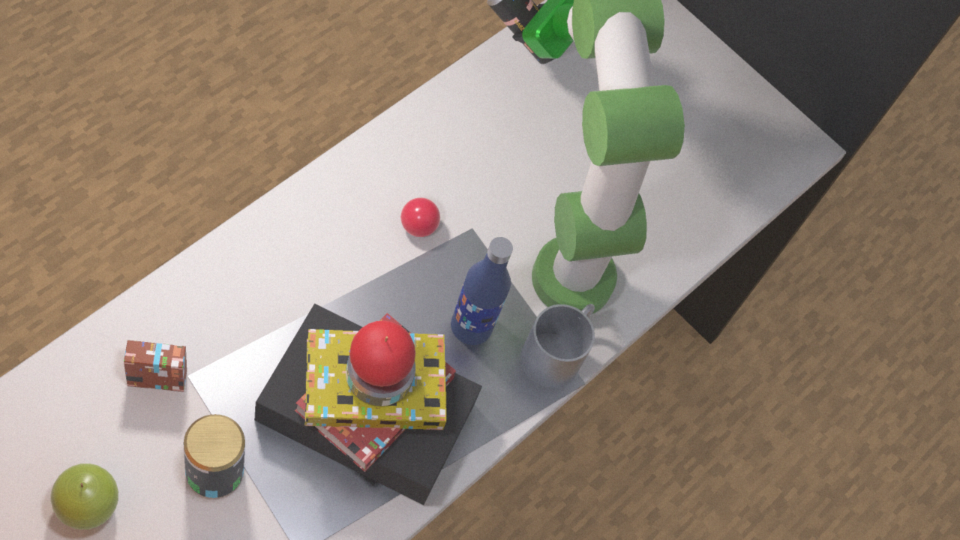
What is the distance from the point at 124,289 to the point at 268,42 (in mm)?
658

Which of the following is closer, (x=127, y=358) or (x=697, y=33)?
(x=127, y=358)

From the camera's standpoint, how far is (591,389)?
273.3cm

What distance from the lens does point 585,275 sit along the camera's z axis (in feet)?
6.291

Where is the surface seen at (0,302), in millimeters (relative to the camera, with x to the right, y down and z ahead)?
(-903, 61, 2613)

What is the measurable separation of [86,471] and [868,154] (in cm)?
203.0

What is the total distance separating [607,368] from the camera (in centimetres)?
276.1

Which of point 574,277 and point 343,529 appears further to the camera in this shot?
point 574,277

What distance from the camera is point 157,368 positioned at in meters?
1.767

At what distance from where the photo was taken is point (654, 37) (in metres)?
1.846

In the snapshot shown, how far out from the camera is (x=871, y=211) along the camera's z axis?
3.046 m

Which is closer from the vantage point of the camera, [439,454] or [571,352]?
[439,454]

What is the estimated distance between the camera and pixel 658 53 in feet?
7.308

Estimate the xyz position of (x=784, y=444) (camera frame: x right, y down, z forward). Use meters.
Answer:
(0.602, 0.345, 2.748)

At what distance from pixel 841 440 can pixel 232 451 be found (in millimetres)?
1496

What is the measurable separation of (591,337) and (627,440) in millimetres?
868

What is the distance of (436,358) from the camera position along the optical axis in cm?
177.6
